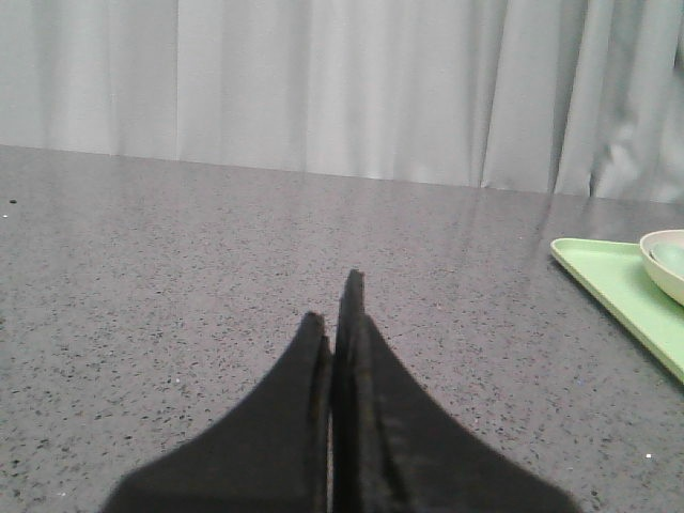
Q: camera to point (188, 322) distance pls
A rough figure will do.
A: 33 cm
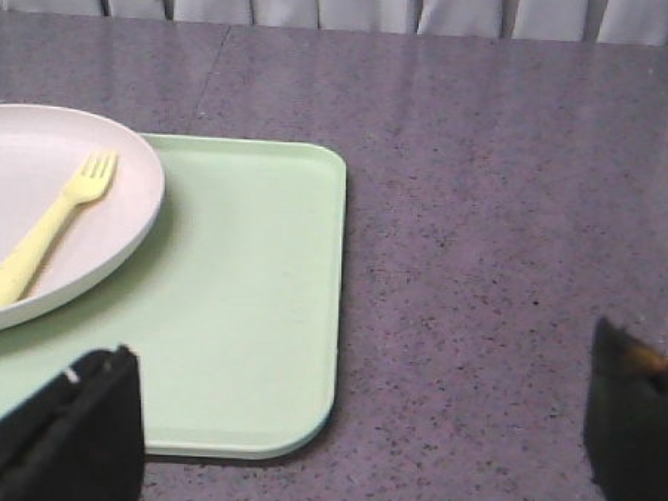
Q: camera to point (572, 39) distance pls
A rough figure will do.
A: 73 cm
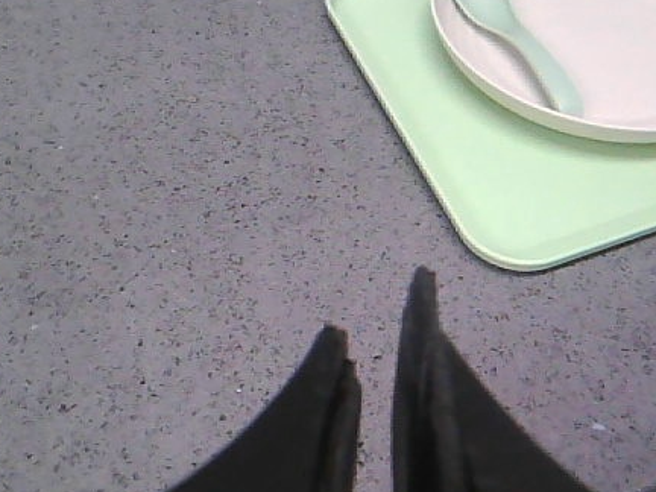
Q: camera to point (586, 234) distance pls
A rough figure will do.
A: 38 cm
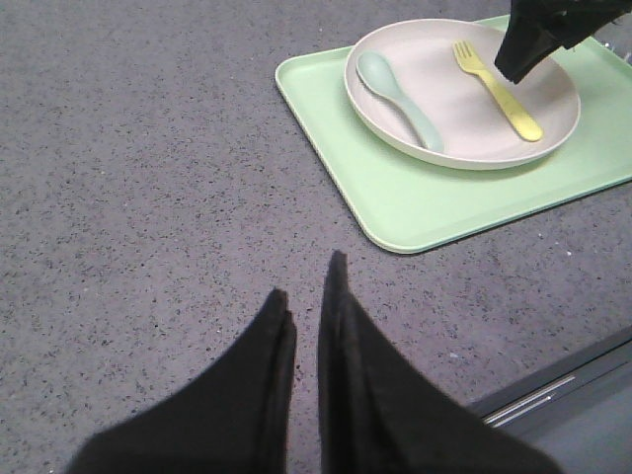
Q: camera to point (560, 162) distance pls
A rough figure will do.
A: 45 cm
